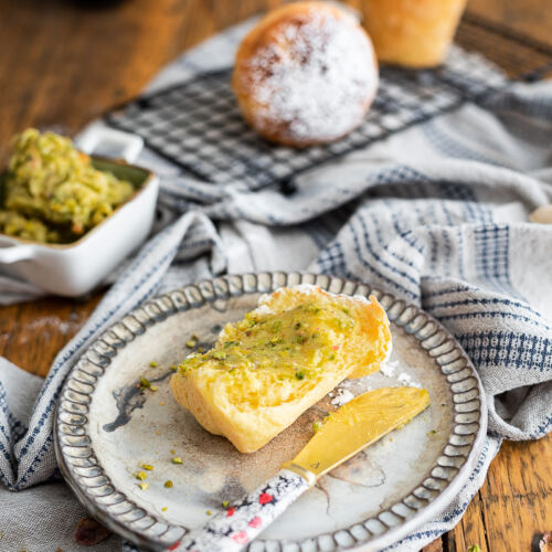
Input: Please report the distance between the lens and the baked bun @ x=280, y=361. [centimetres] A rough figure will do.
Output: 45
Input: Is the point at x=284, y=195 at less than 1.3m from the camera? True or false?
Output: True
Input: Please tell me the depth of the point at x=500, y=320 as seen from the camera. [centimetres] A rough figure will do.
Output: 48
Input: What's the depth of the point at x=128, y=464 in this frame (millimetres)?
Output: 442
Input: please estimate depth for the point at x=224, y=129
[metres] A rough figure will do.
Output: 0.62
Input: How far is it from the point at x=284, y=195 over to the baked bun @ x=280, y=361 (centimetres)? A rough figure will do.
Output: 17
